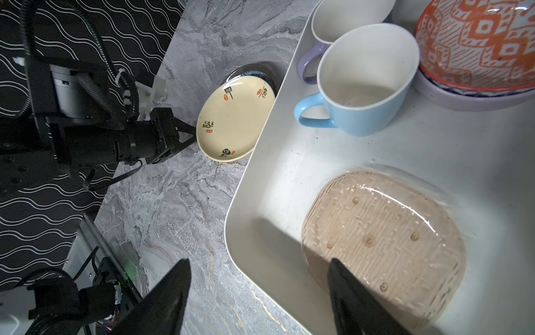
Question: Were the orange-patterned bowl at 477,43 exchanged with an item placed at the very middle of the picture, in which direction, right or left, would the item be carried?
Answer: right

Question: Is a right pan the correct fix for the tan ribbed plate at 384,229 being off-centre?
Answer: yes

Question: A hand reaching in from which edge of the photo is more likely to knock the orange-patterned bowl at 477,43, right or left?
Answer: right

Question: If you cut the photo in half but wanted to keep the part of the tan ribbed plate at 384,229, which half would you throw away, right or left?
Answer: left

